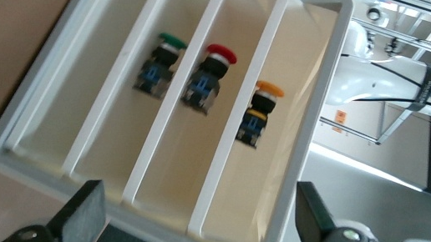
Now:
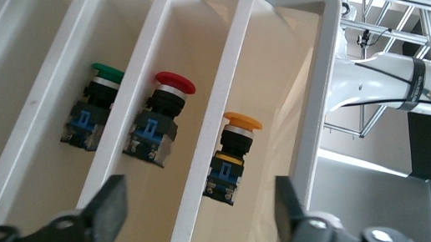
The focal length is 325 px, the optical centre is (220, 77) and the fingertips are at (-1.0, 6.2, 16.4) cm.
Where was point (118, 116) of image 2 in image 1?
[181, 74]
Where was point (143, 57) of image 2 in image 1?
[203, 32]
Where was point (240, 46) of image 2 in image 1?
[275, 31]
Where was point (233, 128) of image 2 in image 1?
[262, 92]
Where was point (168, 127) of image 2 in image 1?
[214, 85]
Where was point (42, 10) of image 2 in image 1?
out of view
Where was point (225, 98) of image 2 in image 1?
[259, 69]
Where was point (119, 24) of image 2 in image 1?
[182, 5]
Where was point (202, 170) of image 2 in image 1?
[236, 121]
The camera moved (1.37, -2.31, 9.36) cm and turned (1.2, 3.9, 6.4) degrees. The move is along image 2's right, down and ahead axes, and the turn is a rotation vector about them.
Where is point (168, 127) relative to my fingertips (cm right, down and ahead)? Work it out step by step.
Match in image 1: (214, 85)
Lens distortion: small
Corrected for the turn = (214, 85) rotated by (-1.2, -3.9, -6.4) degrees = (193, 94)
Disparity in y = 94 - 127 = -33 px
Pixels from centre = 94 - 77 = 17 px
Depth = (focal length * move down - pixels from centre * move ahead) / disparity = (325 * (-2.31) - 17 * 9.36) / (-33) = (-750.75 - 159.12) / (-33) = -909.87 / (-33) = 27.6 cm
Right of the camera = (x - centre x) * depth / focal length = (168 - 220) * 27.6 / 325 = -4.4 cm
Down from the camera = (y - centre y) * depth / focal length = (127 - 77) * 27.6 / 325 = 4.2 cm
Offset = (right, down, depth) - fingertips = (-4.4, 4.2, 27.6) - (-1.0, 6.2, 16.4) = (-3.4, -2.0, 11.2) cm
Between the fingers? no
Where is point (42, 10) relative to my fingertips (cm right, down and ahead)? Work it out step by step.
Match in image 1: out of view, so can't triangulate
Depth: about 30.5 cm
Right of the camera: about -16.9 cm
Down from the camera: about -6.3 cm
Offset = (right, down, depth) - fingertips = (-16.9, -6.3, 30.5) - (-1.0, 6.2, 16.4) = (-15.9, -12.5, 14.1) cm
Between the fingers? no
